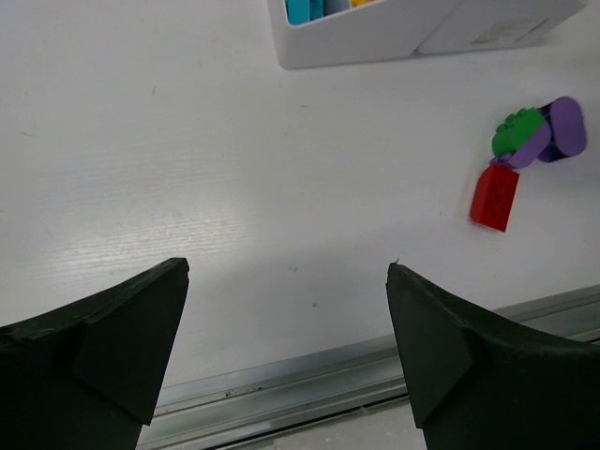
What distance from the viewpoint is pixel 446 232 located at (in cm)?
38.1

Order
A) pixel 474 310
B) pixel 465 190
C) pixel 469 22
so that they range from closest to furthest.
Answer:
pixel 474 310, pixel 469 22, pixel 465 190

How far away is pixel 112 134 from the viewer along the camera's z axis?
33.5 cm

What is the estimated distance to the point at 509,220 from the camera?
1.290 ft

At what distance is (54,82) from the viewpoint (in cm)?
33.0

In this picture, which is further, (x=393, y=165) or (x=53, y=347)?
(x=393, y=165)

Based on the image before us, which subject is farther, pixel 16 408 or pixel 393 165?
pixel 393 165

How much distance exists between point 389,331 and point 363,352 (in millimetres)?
33

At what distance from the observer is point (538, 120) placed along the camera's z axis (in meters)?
0.370

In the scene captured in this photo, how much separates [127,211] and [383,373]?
0.959 feet

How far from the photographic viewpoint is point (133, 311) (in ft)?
0.340

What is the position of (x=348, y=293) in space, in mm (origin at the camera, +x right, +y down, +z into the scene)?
(47, 64, 361)

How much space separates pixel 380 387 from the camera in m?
0.367

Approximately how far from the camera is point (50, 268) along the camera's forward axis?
32.0 centimetres

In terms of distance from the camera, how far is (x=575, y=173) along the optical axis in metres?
0.409

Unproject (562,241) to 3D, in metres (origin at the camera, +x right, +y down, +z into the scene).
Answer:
(0.290, 0.014, 0.402)

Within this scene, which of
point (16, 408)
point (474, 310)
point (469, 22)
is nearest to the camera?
point (16, 408)

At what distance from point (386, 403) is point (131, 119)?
14.47 inches

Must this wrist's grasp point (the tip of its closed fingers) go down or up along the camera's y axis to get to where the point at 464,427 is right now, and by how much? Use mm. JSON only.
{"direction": "down", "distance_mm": 27}

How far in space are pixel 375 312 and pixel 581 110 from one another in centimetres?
30.2

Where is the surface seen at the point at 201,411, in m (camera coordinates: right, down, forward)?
(-0.091, 0.168, 0.337)

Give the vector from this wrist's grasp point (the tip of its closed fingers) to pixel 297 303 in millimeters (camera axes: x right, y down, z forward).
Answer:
(4, 55, 203)

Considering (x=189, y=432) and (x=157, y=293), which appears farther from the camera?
(x=189, y=432)

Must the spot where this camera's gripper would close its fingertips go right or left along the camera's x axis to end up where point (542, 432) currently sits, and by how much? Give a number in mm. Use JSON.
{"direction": "right", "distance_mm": 45}

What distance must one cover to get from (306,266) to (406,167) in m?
0.145

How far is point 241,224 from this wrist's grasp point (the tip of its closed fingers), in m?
0.206

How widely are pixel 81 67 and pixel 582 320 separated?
57.7 cm
